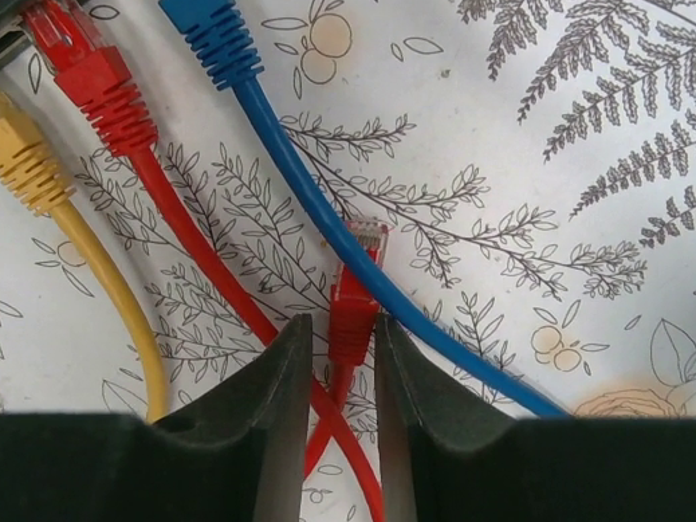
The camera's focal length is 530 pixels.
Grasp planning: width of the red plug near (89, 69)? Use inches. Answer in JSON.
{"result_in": 0.6}
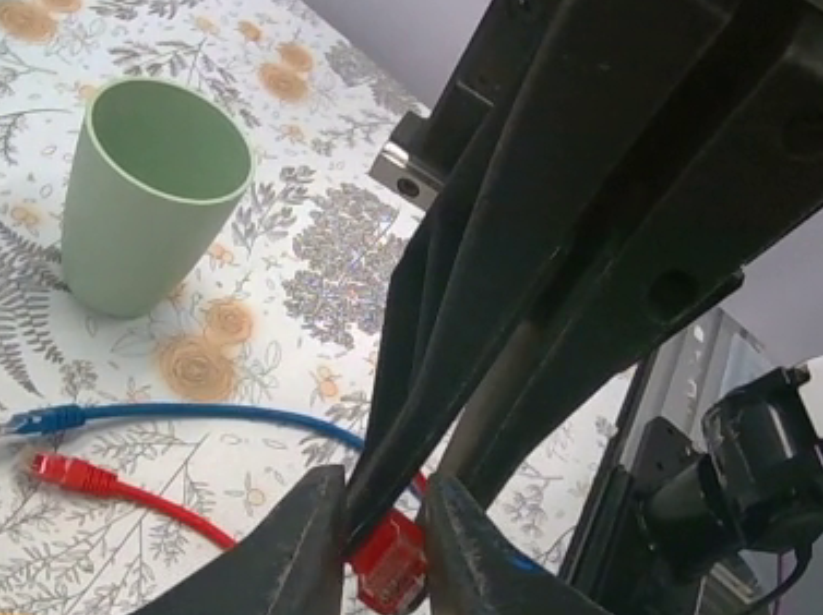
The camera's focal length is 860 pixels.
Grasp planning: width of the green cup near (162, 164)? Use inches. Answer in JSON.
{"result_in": 2.7}
